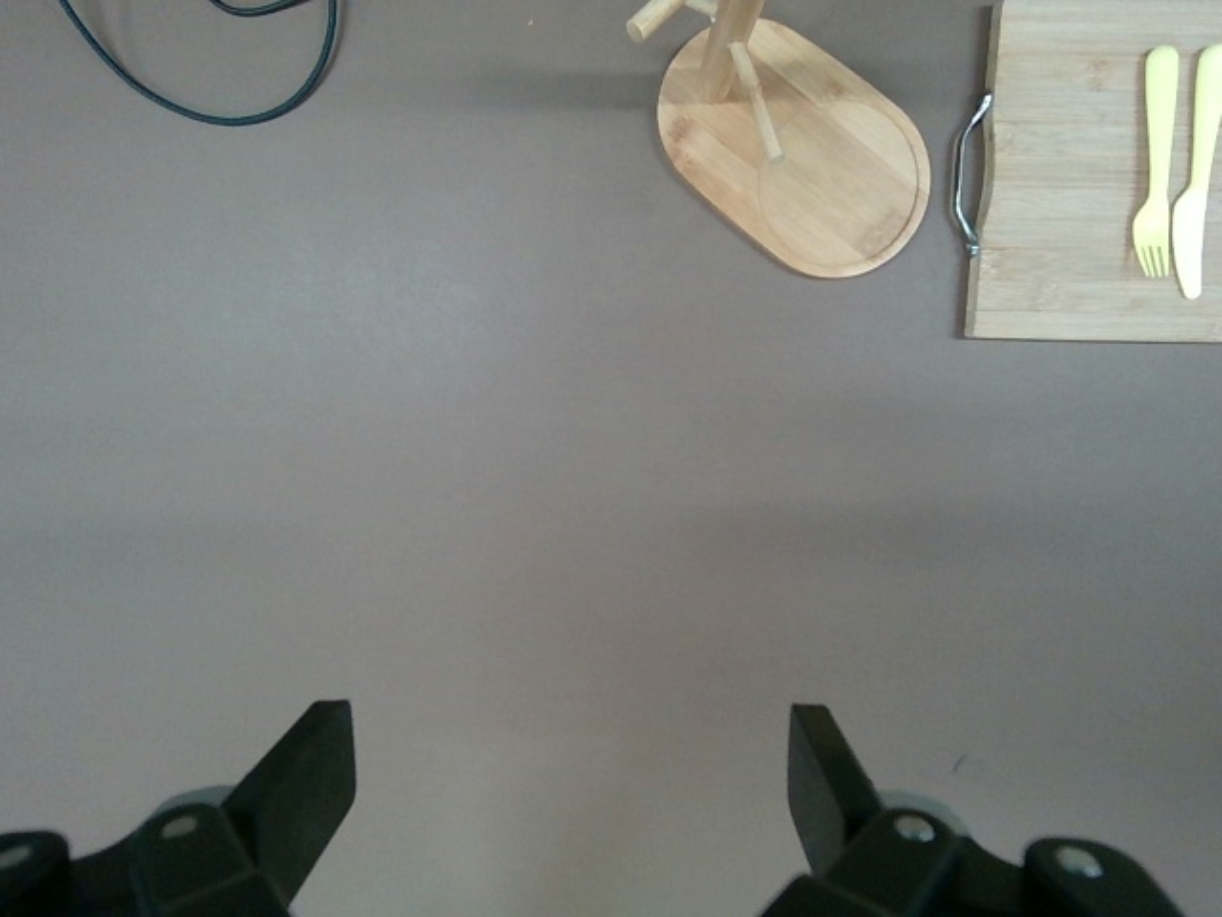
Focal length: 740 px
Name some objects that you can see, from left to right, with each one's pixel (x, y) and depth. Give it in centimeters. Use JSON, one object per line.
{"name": "wooden mug tree", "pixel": [791, 146], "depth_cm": 54.6}
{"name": "wooden tray", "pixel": [1066, 163], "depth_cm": 53.8}
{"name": "yellow fork", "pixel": [1150, 226], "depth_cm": 53.9}

